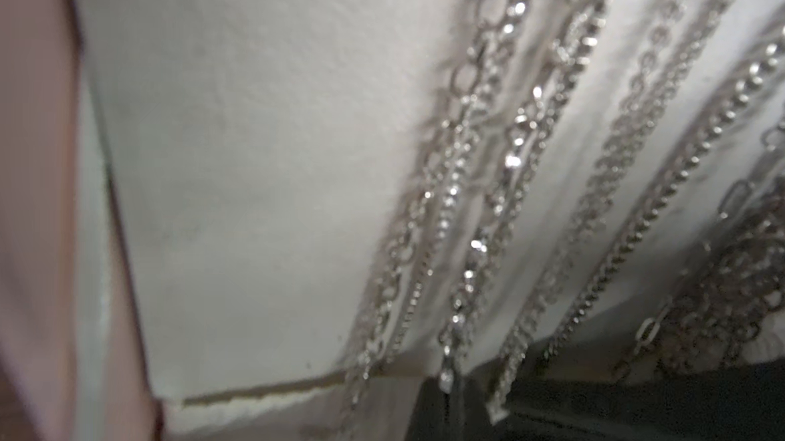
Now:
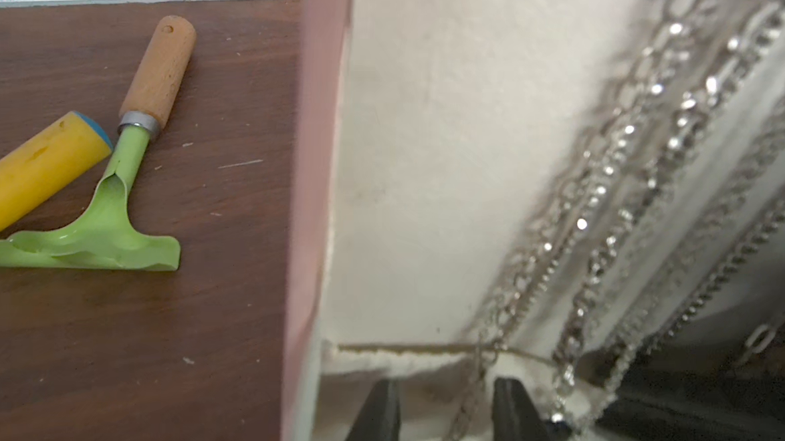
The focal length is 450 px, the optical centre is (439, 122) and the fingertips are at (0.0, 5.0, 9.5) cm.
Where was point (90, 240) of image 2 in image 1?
out of view
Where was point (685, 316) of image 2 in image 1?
[576, 318]
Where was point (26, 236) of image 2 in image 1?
out of view
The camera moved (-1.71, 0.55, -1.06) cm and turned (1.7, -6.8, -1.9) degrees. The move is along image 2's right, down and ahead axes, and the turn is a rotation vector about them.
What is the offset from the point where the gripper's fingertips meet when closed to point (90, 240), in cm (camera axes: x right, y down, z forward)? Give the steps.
Match in image 1: out of view, so can't triangulate
Estimated depth ≈ 21.1 cm
Right of the camera ≈ -16.4 cm
Down from the camera ≈ 5.1 cm
From the fingertips = (right, down, depth) − fingertips = (-16.4, 5.1, 21.1) − (0.0, 5.0, 9.5) = (-16.4, 0.1, 11.6) cm
Between the fingers? no
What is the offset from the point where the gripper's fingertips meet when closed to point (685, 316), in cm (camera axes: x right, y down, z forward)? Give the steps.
Match in image 1: (576, 318)
Lens distortion: small
Corrected for the turn = (576, 318) rotated by (-1.7, 6.8, 1.9) degrees = (632, 349)
Disparity in x = 632 − 685 = -53 px
Pixels from centre = 632 − 439 = 193 px
Depth = (focal length × move right − pixels from centre × move ahead) / disparity = (450 × (-1.71) − 193 × (-1.06)) / (-53) = (-769.5 − (-204.58)) / (-53) = -564.92 / (-53) = 10.7 cm
Right of the camera ≈ 5.9 cm
Down from the camera ≈ 4.3 cm
From the fingertips = (right, down, depth) − fingertips = (5.9, 4.3, 10.7) − (0.0, 5.0, 9.5) = (5.9, -0.7, 1.2) cm
Between the fingers? no
